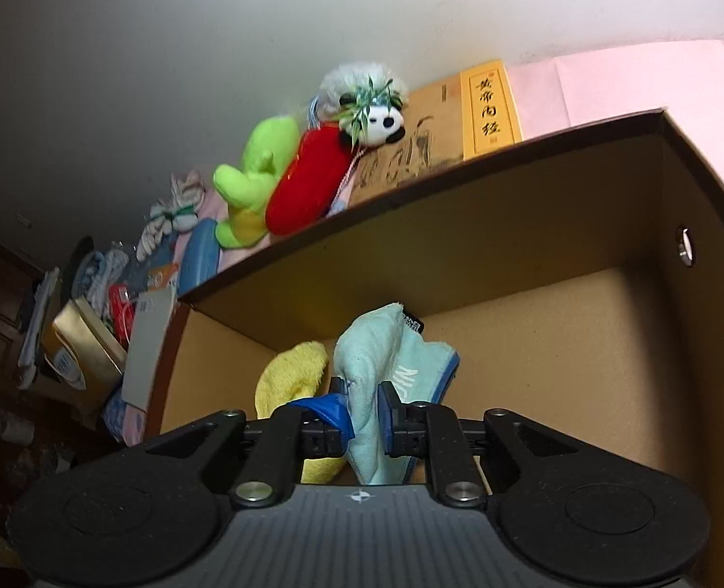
Where in the image do you see any box, and how far from the camera (in centimeters)?
column 554, row 333, 20.1 cm

